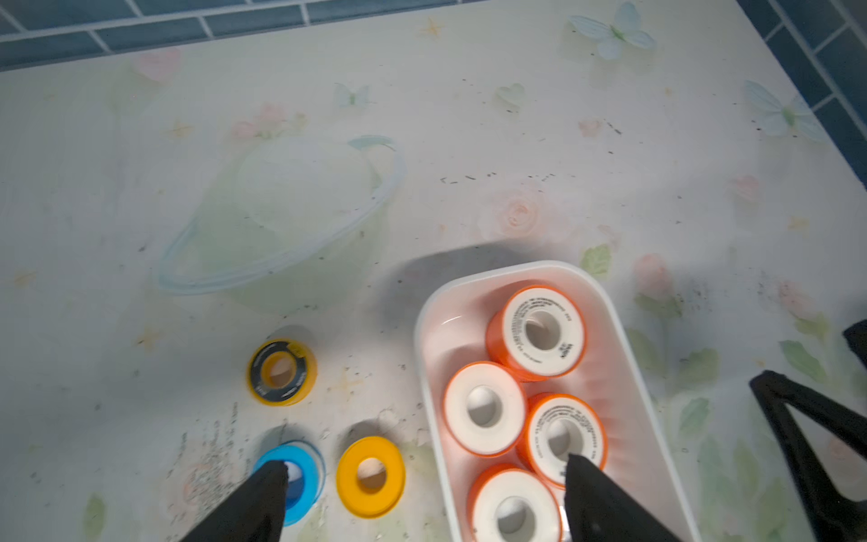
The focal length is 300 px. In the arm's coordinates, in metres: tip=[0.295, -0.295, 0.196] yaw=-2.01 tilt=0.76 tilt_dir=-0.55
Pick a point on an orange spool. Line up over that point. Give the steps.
Orange spool: pixel (537, 332)
Spot straight below the gripper: (403, 413)
Offset right in the image ≈ 0.113 m
Offset up in the image ≈ 0.063 m
Image right, in the arm's axes = (cos(yaw), sin(yaw)) = (cos(-2.01), sin(-2.01)) = (-0.425, -0.905)
Image up, in the arm's axes = (-sin(yaw), cos(yaw)) = (0.905, -0.425)
Move = offset right × image right + offset up × image up = 0.113 × (-0.425, -0.905) + 0.063 × (0.905, -0.425) = (0.009, -0.129) m
New position = tip + move = (0.295, -0.295) + (0.009, -0.129) = (0.304, -0.424) m
Distance to move = √(0.009² + (-0.129)²) = 0.129 m
Lined up to begin with (within 0.02 m)? 0.129 ≥ 0.02, so no
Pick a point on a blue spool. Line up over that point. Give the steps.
Blue spool: pixel (296, 452)
Spot straight below the gripper: (403, 413)
Offset right in the image ≈ -0.087 m
Offset up in the image ≈ -0.025 m
Image right, in the arm's axes = (cos(yaw), sin(yaw)) = (cos(-2.01), sin(-2.01)) = (-0.425, -0.905)
Image up, in the arm's axes = (-sin(yaw), cos(yaw)) = (0.905, -0.425)
Move = offset right × image right + offset up × image up = -0.087 × (-0.425, -0.905) + (-0.025) × (0.905, -0.425) = (0.014, 0.089) m
New position = tip + move = (0.295, -0.295) + (0.014, 0.089) = (0.309, -0.206) m
Distance to move = √(0.014² + 0.089²) = 0.090 m
Lined up to begin with (within 0.02 m)? 0.090 ≥ 0.02, so no
